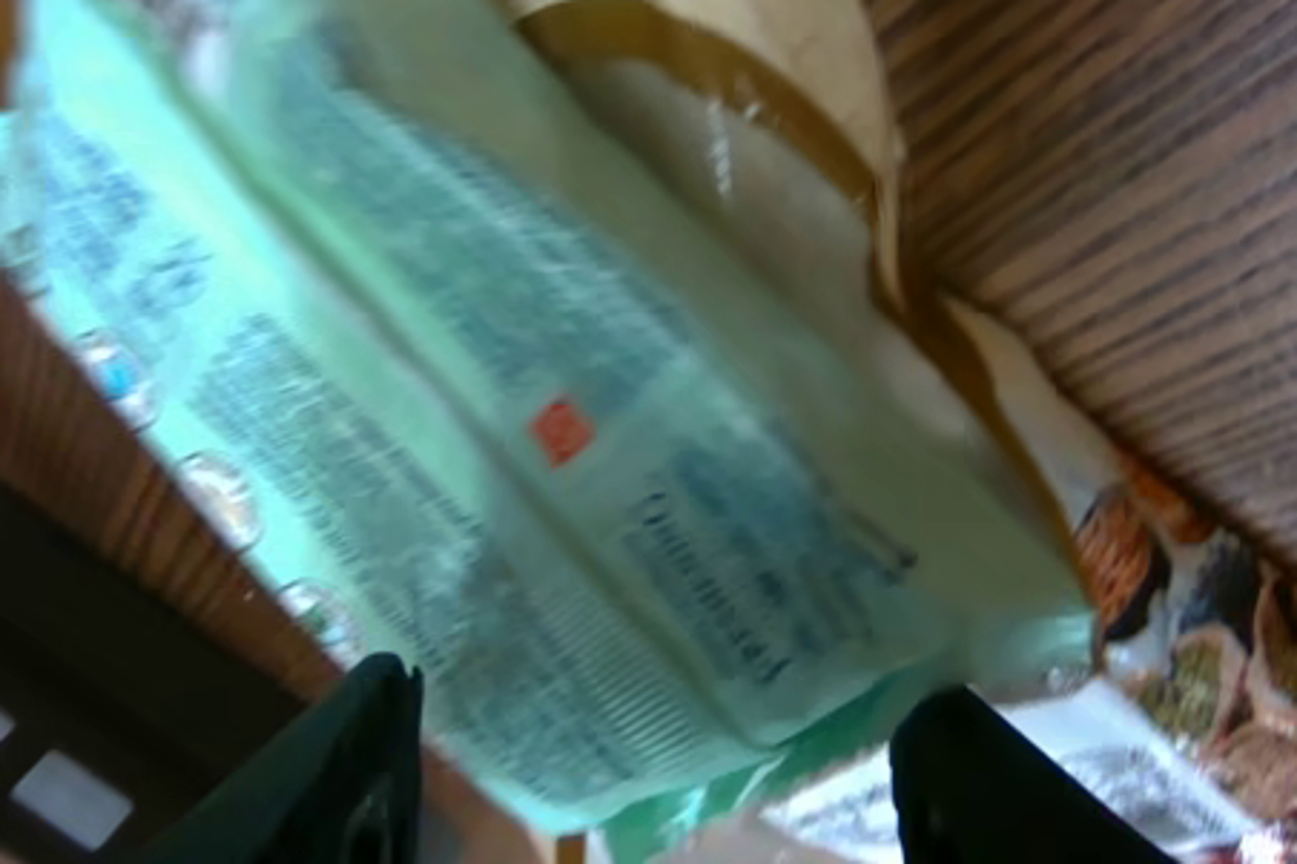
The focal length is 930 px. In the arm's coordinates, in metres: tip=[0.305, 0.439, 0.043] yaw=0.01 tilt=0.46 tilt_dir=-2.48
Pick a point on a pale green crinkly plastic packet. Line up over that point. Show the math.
Pale green crinkly plastic packet: at (558, 475)
Where the gripper would land: (678, 708)
Offset right in the image ≈ -0.016 m
Offset up in the image ≈ 0.020 m
Image right, in the arm's axes = (cos(yaw), sin(yaw)) = (cos(0.01), sin(0.01)) = (1.000, 0.010)
Image up, in the arm's axes = (-sin(yaw), cos(yaw)) = (-0.010, 1.000)
Move = offset right × image right + offset up × image up = -0.016 × (1.000, 0.010) + 0.020 × (-0.010, 1.000) = (-0.016, 0.020) m
Goal = tip + move = (0.305, 0.439) + (-0.016, 0.020) = (0.289, 0.459) m
Length of the move = √((-0.016)² + 0.020²) = 0.026 m
Lined up already (within 0.02 m)? 0.026 ≥ 0.02, so no
